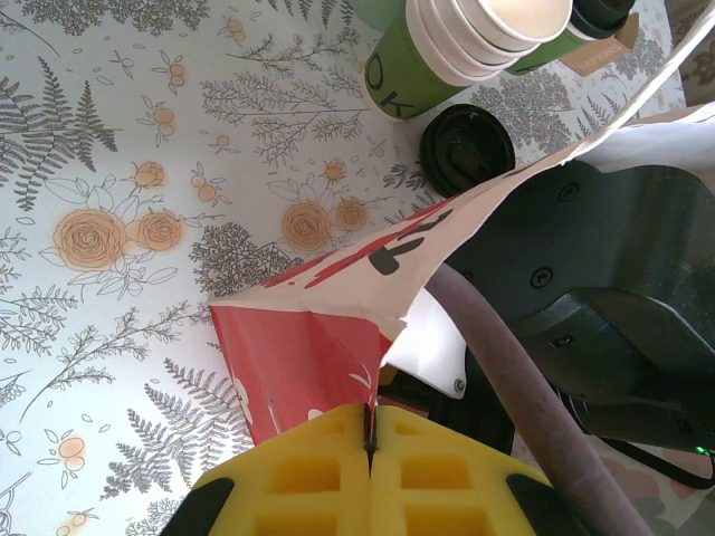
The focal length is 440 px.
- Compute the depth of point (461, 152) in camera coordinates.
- 0.400 meters
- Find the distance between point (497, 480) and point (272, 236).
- 0.290 meters
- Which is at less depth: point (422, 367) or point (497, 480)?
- point (497, 480)
